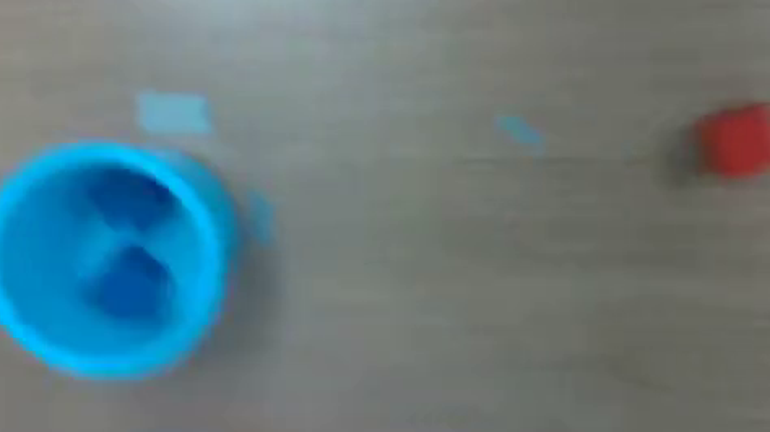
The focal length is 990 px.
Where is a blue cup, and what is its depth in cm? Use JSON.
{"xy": [109, 241], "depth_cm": 47.2}
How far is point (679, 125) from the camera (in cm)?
44.5
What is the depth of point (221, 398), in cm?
49.4
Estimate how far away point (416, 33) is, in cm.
44.4
